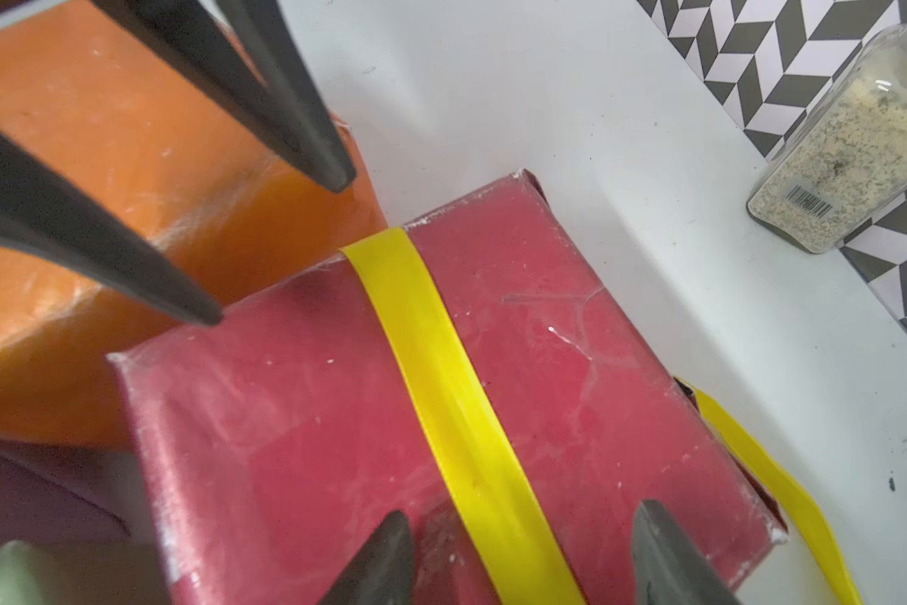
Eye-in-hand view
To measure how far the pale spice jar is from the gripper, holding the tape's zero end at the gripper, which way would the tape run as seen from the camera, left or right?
right
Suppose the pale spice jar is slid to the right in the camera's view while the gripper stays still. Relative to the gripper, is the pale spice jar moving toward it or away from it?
away from it
